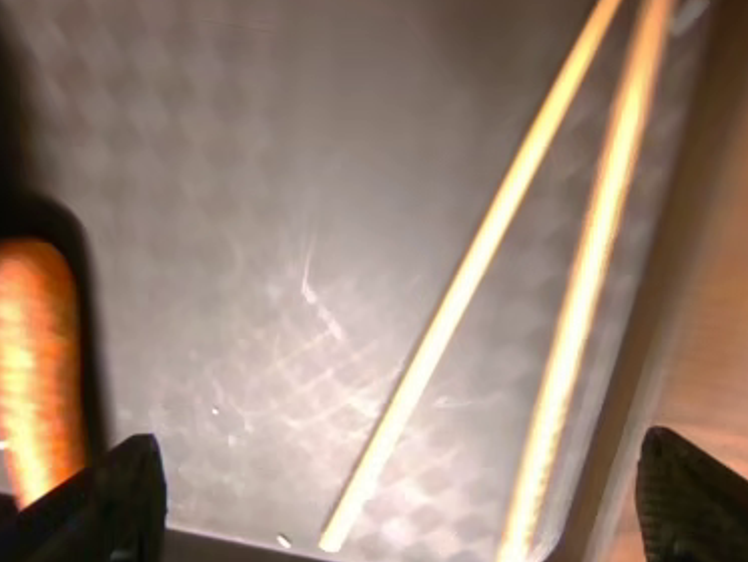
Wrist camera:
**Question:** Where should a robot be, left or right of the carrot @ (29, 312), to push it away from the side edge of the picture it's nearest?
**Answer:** left

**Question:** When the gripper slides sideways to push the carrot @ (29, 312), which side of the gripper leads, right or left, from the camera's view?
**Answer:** left

